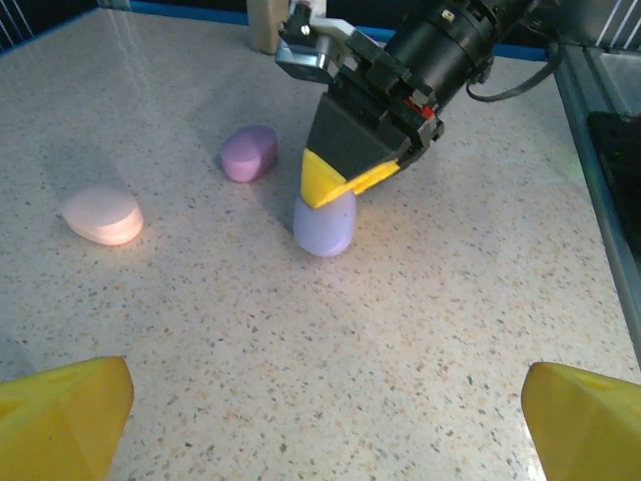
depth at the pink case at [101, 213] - 11 in
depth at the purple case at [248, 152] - 13 in
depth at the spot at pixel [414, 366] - 9 in
